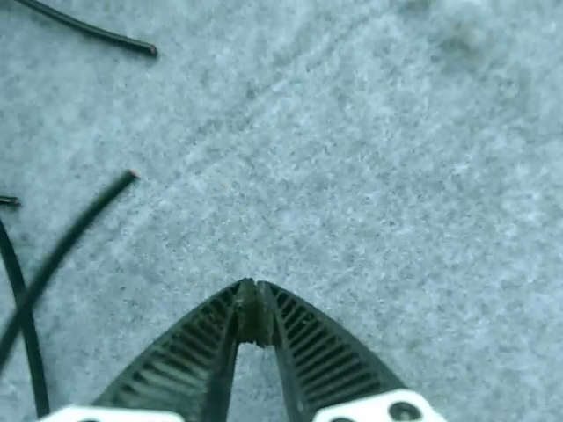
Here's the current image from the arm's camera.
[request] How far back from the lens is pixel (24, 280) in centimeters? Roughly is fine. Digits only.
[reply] 15
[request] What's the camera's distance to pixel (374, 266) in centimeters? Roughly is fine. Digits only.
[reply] 14
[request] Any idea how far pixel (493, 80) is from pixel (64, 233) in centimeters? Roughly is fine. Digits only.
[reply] 16
